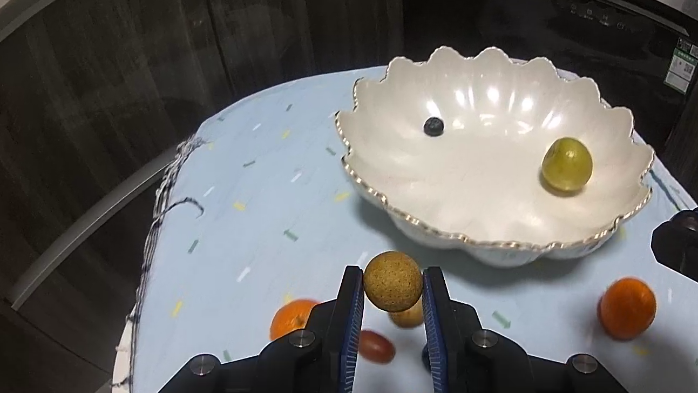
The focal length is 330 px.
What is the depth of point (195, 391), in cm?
5.4
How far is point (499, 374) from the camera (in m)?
0.064
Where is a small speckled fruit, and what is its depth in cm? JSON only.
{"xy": [391, 277], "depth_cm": 11.0}
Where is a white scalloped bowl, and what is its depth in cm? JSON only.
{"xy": [466, 188], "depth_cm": 29.2}
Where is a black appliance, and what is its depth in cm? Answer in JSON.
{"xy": [613, 20], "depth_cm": 38.3}
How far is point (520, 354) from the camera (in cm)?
7.0
